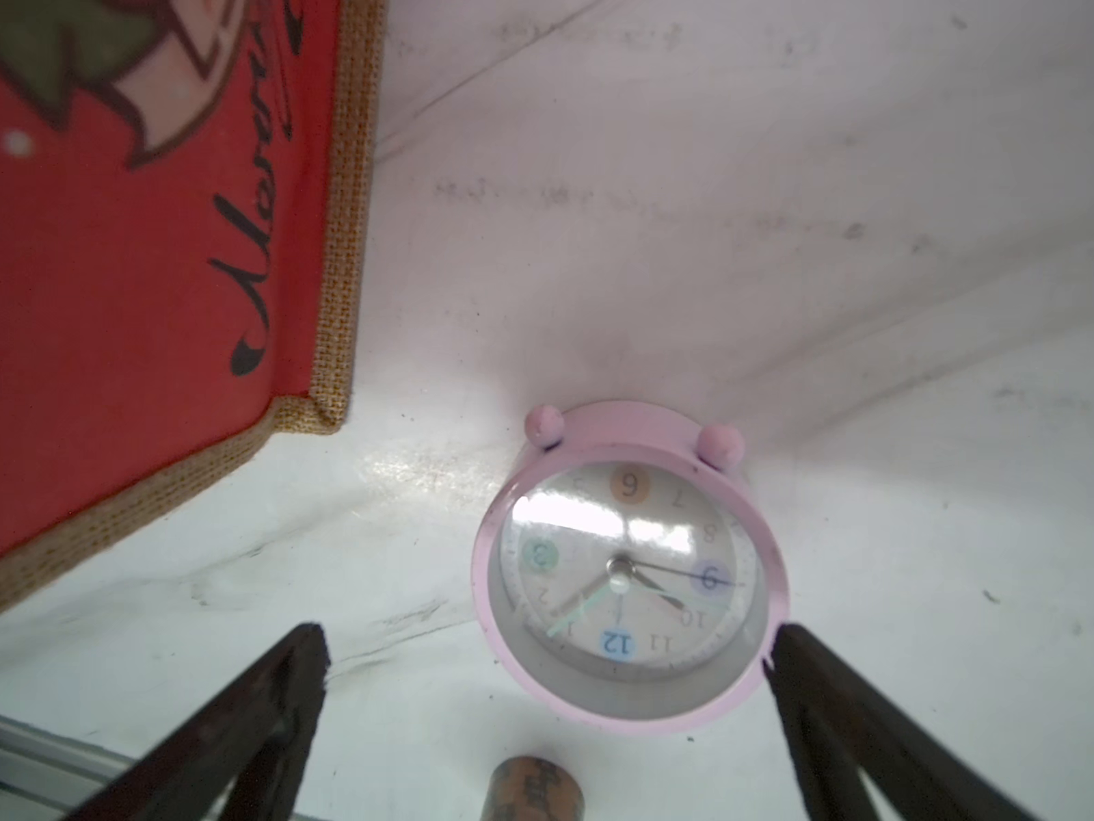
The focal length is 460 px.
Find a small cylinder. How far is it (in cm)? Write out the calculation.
Location: (538, 790)
Endpoints: (488, 788), (580, 788)
Apparent size = 580 - 488 = 92 px
Actual size: about 3.6 cm
Depth = focal length * actual size / apparent size = 460 * 3.6 / 92 = 18.0 cm
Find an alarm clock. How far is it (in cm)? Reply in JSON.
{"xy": [629, 570], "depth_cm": 13.5}
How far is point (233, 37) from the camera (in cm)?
9.3
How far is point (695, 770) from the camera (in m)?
0.172
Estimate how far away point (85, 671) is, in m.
0.221
